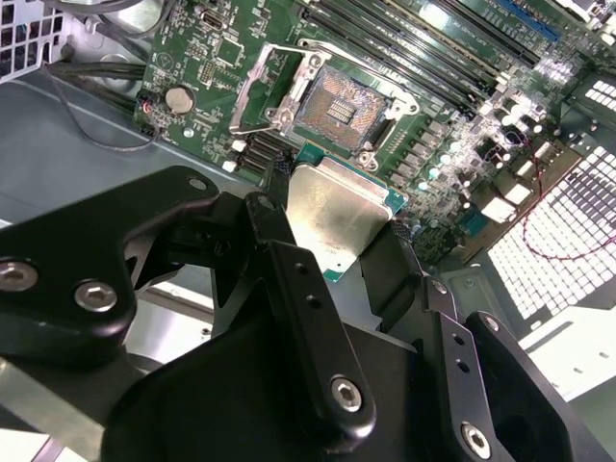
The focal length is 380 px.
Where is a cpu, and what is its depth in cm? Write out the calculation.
Location: (337, 206)
Opposite edges: (291, 174), (370, 242)
Size in pixels = √((370 − 291)² + (242 − 174)²) = 104 px
True size ≈ 4.1 cm
Distance = focal length × true size ÷ size in pixels = 380 × 4.1 ÷ 104 = 15.0 cm
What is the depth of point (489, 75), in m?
0.271
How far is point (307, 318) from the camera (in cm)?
7.4
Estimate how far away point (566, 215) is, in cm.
26.8
